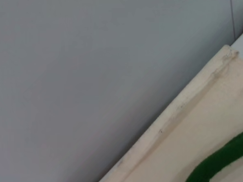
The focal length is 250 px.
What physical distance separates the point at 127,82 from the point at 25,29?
0.128 metres

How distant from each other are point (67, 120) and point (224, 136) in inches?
5.94

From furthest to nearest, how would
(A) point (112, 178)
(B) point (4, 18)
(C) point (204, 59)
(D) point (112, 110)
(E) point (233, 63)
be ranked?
(C) point (204, 59) > (D) point (112, 110) > (E) point (233, 63) > (A) point (112, 178) > (B) point (4, 18)

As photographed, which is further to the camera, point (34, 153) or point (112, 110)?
point (112, 110)

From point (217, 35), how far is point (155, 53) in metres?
0.114

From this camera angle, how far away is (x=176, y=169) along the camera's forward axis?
217mm

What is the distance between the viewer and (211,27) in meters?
0.331

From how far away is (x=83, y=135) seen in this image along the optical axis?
0.280 meters

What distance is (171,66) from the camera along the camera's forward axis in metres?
0.319

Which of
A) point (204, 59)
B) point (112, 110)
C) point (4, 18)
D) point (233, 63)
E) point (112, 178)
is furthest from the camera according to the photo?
point (204, 59)

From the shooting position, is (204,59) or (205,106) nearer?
(205,106)

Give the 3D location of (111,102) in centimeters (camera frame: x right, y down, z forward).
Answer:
(-1.1, 1.3, 28.3)

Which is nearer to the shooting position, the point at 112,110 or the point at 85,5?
the point at 85,5

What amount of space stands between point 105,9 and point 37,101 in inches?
4.10

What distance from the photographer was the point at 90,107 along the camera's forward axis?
0.877 feet

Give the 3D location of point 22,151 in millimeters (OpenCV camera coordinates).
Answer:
(-95, 58, 240)

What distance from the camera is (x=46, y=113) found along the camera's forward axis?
0.777 ft

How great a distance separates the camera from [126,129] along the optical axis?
32.4cm

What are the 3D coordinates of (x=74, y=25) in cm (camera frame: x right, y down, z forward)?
(-4.0, -5.7, 21.5)

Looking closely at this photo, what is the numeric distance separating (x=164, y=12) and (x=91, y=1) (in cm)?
9.1

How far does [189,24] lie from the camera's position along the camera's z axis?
0.302 metres

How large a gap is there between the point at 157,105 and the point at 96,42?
145 millimetres

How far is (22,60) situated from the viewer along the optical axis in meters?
0.201
